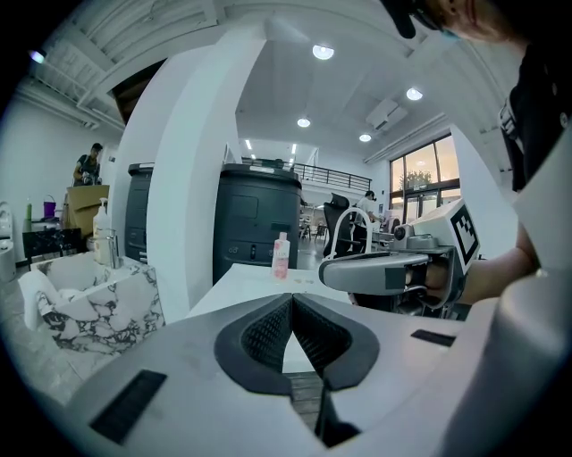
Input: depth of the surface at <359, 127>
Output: It's about 4565 mm away.
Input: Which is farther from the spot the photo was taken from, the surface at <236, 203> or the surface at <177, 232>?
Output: My answer is the surface at <236, 203>.
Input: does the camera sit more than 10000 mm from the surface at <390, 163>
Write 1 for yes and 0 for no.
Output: 0
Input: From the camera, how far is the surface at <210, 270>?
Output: It's roughly 638 mm from the lens.
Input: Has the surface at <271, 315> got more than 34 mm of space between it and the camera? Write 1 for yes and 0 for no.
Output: 1
